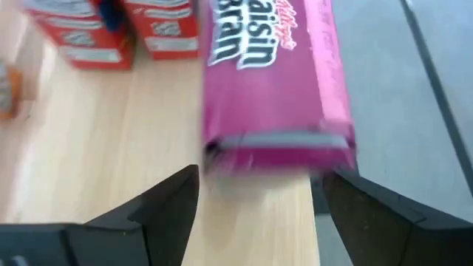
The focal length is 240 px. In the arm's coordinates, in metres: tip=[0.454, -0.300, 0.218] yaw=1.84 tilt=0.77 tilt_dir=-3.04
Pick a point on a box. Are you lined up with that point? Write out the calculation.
Box: pixel (277, 70)
Where the gripper would land, going straight down: (262, 174)
Gap right in the picture ≈ -0.010 m (measured in the arm's xy plane; from this camera angle, the point appears right of the landing spot)
Gap up in the picture ≈ 0.013 m
Picture right, in the arm's axes = (cos(yaw), sin(yaw)) = (cos(1.84), sin(1.84)) = (-0.266, 0.964)
Picture up, in the arm's axes = (-sin(yaw), cos(yaw)) = (-0.964, -0.266)
Move = gap right × picture right + gap up × picture up = -0.010 × (-0.266, 0.964) + 0.013 × (-0.964, -0.266) = (-0.010, -0.013) m
Target = tip + move = (0.454, -0.300) + (-0.010, -0.013) = (0.444, -0.313) m
Length of the move = √((-0.010)² + (-0.013)²) = 0.016 m
Lined up (within 0.02 m)? 0.016 < 0.02, so yes
